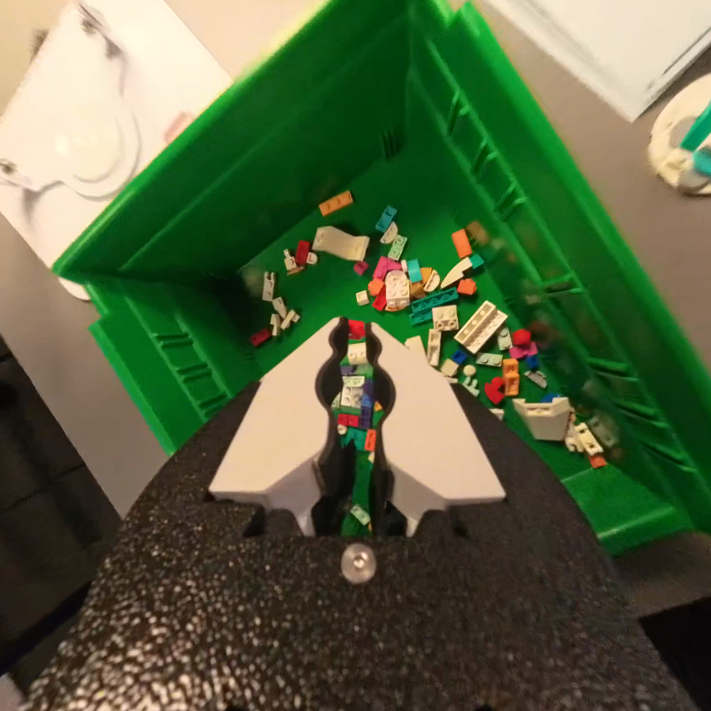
Input: Does pixel <355, 309> fall at a range of less than 36 cm from the camera?
Output: Yes
Input: How much extra distance from the camera does pixel <8, 433> have compared with pixel <415, 501>? Roughly is fine.
Output: Estimated 127 cm.
Input: Roughly how far is pixel <445, 367> from pixel <8, 433> in the actual scene? Roughly is fine.
Output: roughly 200 cm
